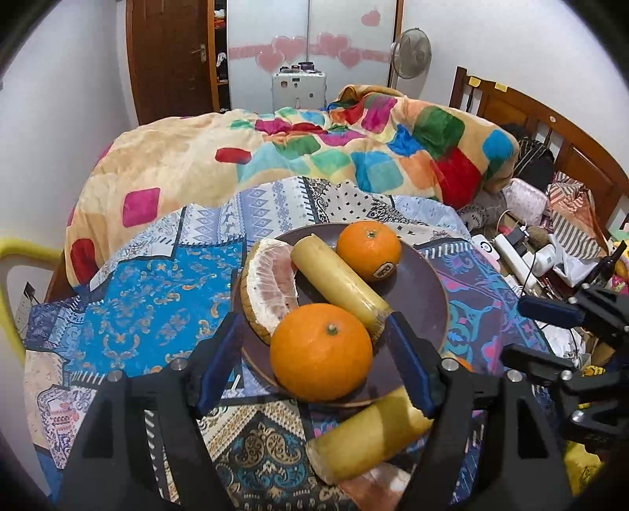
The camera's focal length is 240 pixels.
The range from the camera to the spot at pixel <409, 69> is 1.235 metres.
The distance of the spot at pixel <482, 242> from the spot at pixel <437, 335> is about 0.548 metres.
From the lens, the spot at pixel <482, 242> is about 0.566 metres away.
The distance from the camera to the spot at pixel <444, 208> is 0.496 metres.
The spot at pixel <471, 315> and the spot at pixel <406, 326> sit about 0.170 metres from each other.
